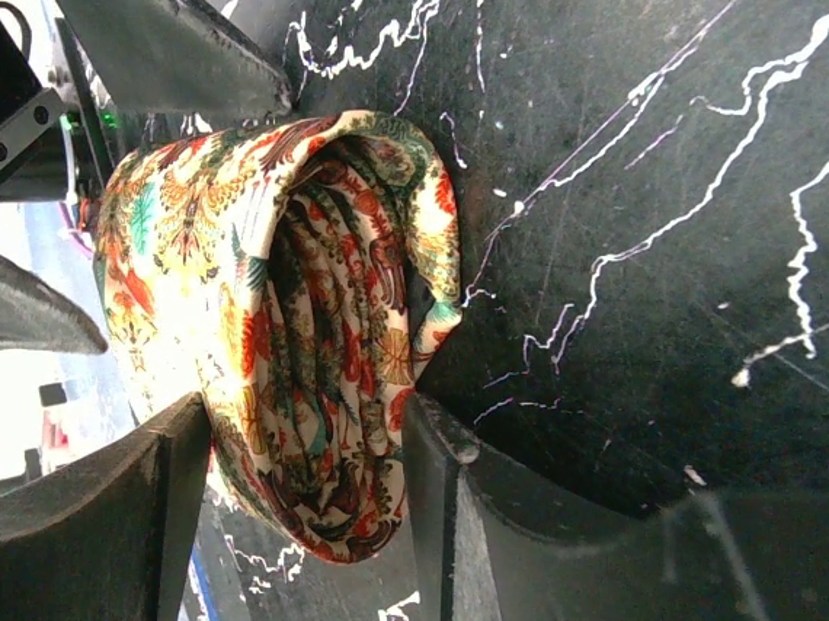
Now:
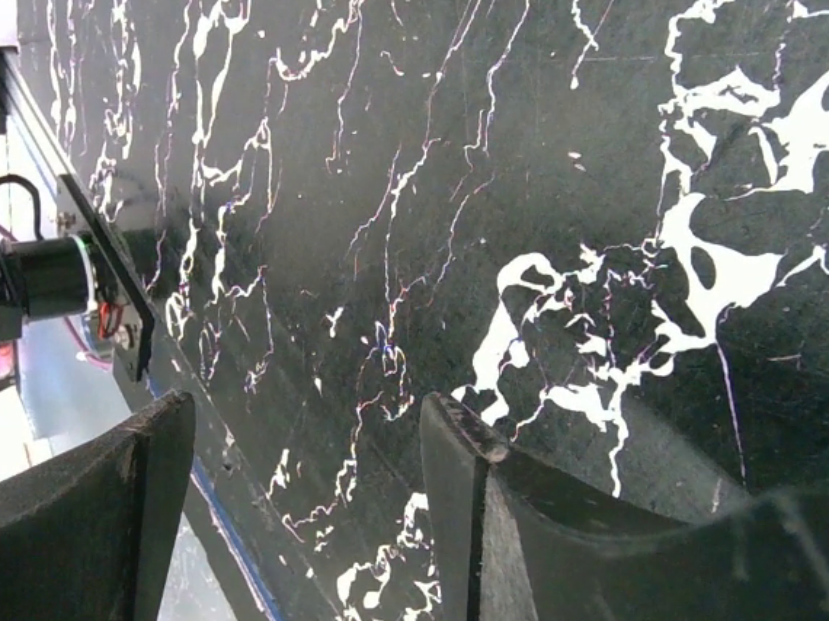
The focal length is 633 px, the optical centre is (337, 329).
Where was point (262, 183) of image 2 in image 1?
hidden
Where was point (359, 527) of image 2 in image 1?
[295, 611]
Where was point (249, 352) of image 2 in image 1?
hidden
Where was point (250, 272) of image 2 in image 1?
hidden
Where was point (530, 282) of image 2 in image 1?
hidden
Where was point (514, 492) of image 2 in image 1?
on the gripper
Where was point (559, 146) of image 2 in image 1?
[674, 446]
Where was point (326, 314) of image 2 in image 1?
hidden
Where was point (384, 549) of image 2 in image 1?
out of view
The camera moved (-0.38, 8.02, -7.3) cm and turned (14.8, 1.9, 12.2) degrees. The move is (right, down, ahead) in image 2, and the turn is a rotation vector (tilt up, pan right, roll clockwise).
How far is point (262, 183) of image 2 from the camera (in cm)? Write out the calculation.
Same point in image 1: hidden, so can't triangulate
Depth by eye ≈ 28.9 cm
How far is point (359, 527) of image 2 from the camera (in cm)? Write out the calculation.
Same point in image 1: (295, 611)
Lens distortion: small
Corrected for the turn = (295, 611) rotated by (-14.8, -1.9, -12.2) degrees = (355, 843)
Shift in y = 843 - 527 = 316 px
Pixels from centre = 843 - 329 = 514 px
Depth = (focal length * move down - pixels from centre * move ahead) / shift = (633 * 8.02 - 514 * (-7.3)) / 316 = (5076.66 - (-3752.2)) / 316 = 8828.86 / 316 = 27.9 cm
